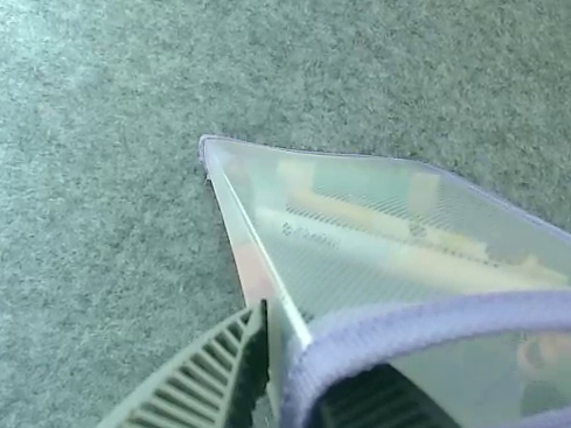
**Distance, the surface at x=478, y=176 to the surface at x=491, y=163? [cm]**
1.4

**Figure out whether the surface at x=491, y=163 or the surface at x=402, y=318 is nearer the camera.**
surface at x=402, y=318

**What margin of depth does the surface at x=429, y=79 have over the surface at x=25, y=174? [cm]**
7.8

